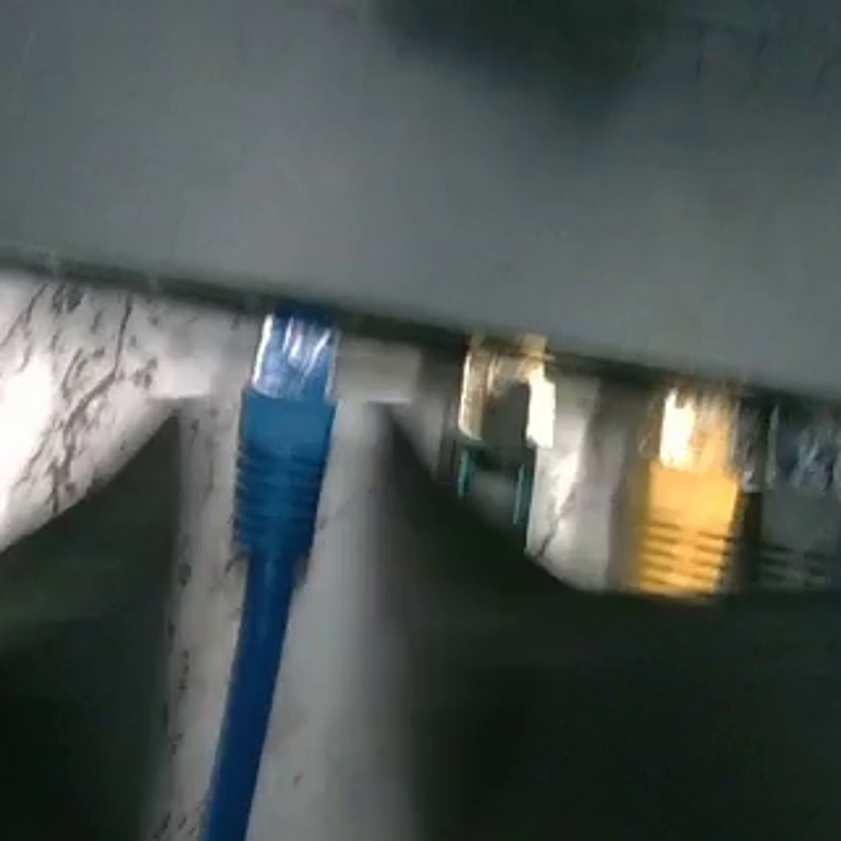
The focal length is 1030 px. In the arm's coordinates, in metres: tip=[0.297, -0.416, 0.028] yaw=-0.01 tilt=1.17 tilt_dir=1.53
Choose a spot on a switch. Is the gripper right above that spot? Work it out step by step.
Switch: at (273, 48)
Spot straight below the gripper: (287, 425)
Gap right in the image ≈ -0.002 m
Gap up in the image ≈ 0.050 m
Image right, in the arm's axes = (cos(yaw), sin(yaw)) = (cos(-0.01), sin(-0.01)) = (1.000, -0.010)
Image up, in the arm's axes = (-sin(yaw), cos(yaw)) = (0.010, 1.000)
Move = gap right × image right + gap up × image up = -0.002 × (1.000, -0.010) + 0.050 × (0.010, 1.000) = (-0.002, 0.050) m
Goal = tip + move = (0.297, -0.416) + (-0.002, 0.050) = (0.295, -0.366) m
Distance to move = √((-0.002)² + 0.050²) = 0.050 m
Lined up (within 0.02 m)? 0.050 ≥ 0.02, so no
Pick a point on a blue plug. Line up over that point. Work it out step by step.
Blue plug: at (292, 375)
Spot straight below the gripper: (287, 425)
Gap right in the image ≈ 0.001 m
Gap up in the image ≈ 0.005 m
Image right, in the arm's axes = (cos(yaw), sin(yaw)) = (cos(-0.01), sin(-0.01)) = (1.000, -0.010)
Image up, in the arm's axes = (-sin(yaw), cos(yaw)) = (0.010, 1.000)
Move = gap right × image right + gap up × image up = 0.001 × (1.000, -0.010) + 0.005 × (0.010, 1.000) = (0.001, 0.005) m
Goal = tip + move = (0.297, -0.416) + (0.001, 0.005) = (0.298, -0.411) m
Distance to move = √(0.001² + 0.005²) = 0.005 m
Lined up before moving (within 0.02 m)? 0.005 < 0.02, so yes
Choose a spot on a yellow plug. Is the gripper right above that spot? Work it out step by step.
Yellow plug: at (692, 533)
Spot straight below the gripper: (287, 425)
Gap right in the image ≈ 0.055 m
Gap up in the image ≈ -0.016 m
Image right, in the arm's axes = (cos(yaw), sin(yaw)) = (cos(-0.01), sin(-0.01)) = (1.000, -0.010)
Image up, in the arm's axes = (-sin(yaw), cos(yaw)) = (0.010, 1.000)
Move = gap right × image right + gap up × image up = 0.055 × (1.000, -0.010) + (-0.016) × (0.010, 1.000) = (0.055, -0.017) m
Goal = tip + move = (0.297, -0.416) + (0.055, -0.017) = (0.352, -0.433) m
Distance to move = √(0.055² + (-0.017)²) = 0.058 m
Lined up (within 0.02 m)? 0.058 ≥ 0.02, so no
